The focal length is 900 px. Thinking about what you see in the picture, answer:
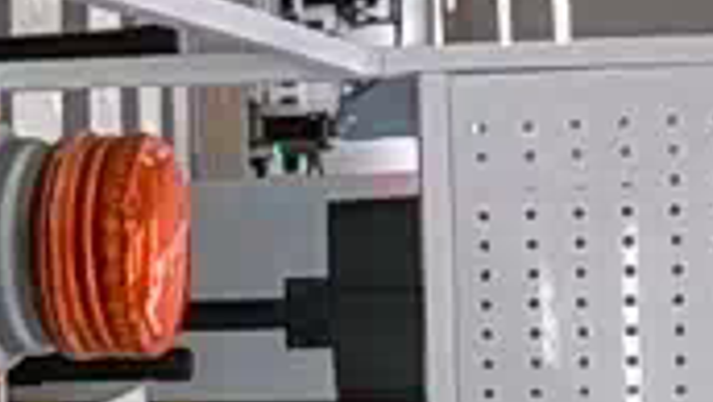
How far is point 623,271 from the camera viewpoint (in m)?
0.505

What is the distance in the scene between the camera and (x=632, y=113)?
0.509 metres

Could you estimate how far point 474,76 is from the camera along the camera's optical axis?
0.507 metres

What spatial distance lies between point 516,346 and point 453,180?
9.6 cm

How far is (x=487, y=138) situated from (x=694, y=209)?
116 mm

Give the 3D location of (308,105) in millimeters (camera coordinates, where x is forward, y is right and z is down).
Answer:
(8473, -472, -883)

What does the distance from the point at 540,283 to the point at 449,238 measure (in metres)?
0.054

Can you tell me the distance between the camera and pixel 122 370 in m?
1.632

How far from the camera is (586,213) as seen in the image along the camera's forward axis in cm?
50.4

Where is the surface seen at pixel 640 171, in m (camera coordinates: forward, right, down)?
(0.508, 0.149, -0.015)

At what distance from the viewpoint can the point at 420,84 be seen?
507 mm

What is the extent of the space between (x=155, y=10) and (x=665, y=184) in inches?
11.46

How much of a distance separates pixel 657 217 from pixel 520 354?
103mm

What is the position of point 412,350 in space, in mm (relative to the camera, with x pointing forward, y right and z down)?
(1456, 85, 240)

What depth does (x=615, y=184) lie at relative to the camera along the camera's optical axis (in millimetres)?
506

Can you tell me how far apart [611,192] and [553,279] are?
56 mm

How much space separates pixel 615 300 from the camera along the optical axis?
19.82 inches

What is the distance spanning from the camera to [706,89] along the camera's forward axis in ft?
1.690
